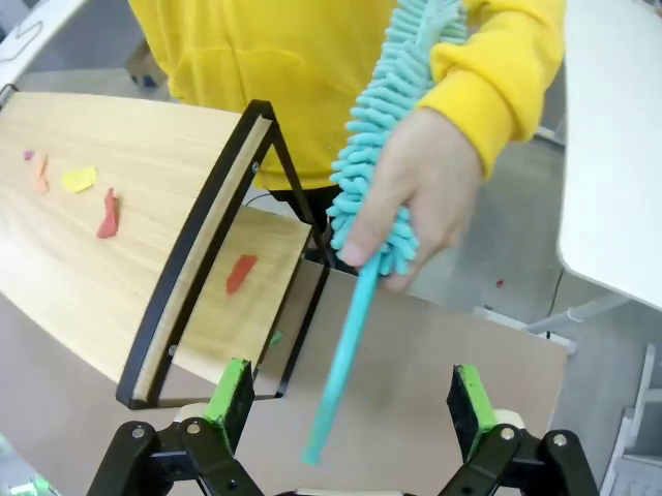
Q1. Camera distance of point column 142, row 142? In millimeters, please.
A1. 292

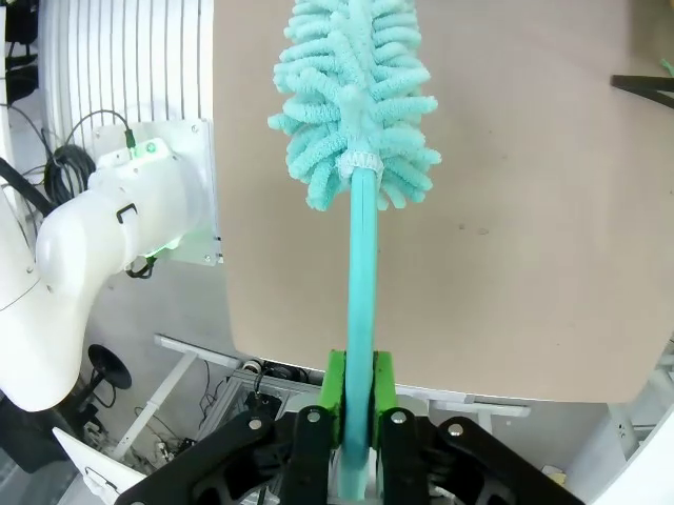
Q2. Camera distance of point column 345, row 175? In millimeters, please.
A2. 150

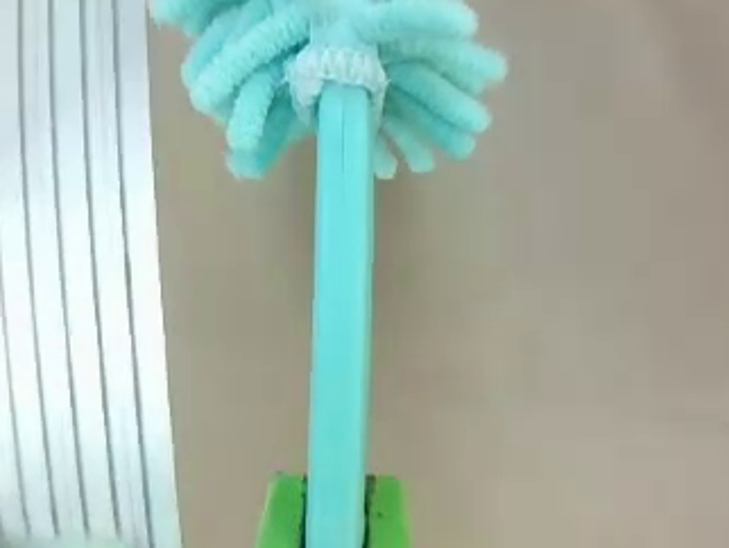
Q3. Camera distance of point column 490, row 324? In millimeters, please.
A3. 490

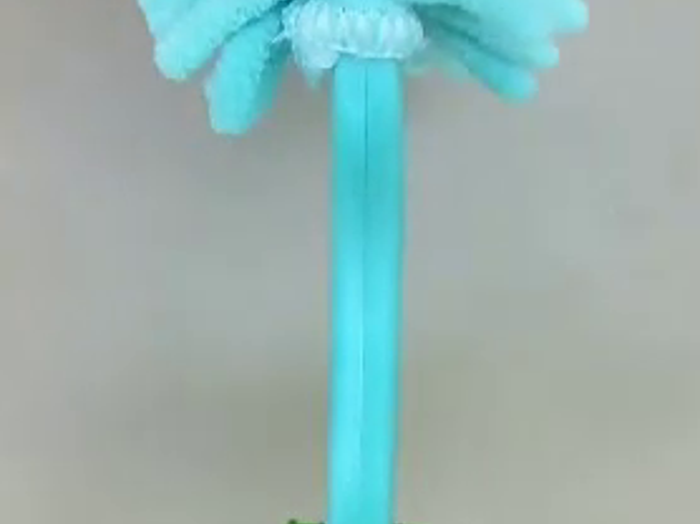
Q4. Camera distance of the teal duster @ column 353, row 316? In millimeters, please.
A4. 135

